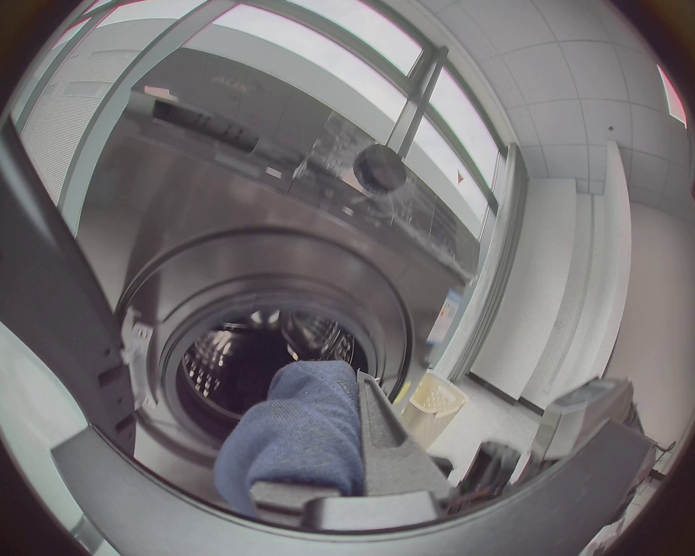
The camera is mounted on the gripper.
Given 50 centimetres, is the surface at x=396, y=208 nearer the camera than that? Yep
What's the range from the camera to the surface at x=336, y=256? 21.3 centimetres
Please give distance of the surface at x=405, y=151 from the surface at x=336, y=256. 108.6 centimetres
What depth does the camera see the surface at x=497, y=346 at? 173.1 centimetres
